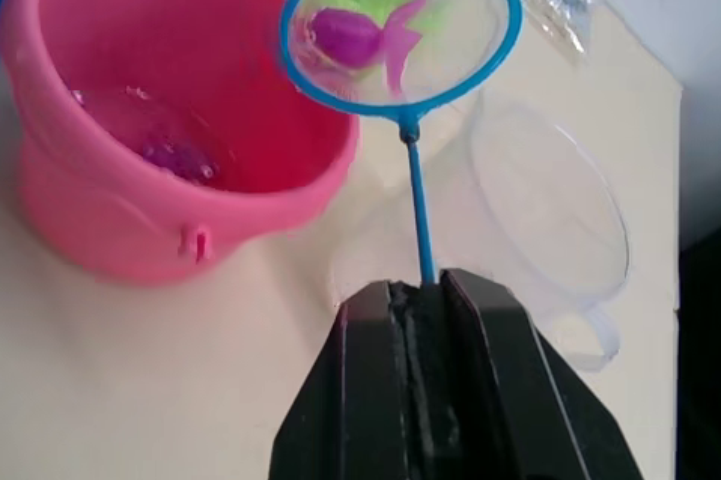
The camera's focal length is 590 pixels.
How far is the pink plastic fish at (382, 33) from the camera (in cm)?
19.3
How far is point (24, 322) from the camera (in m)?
0.187
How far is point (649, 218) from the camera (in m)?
0.501
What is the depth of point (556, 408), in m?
0.061
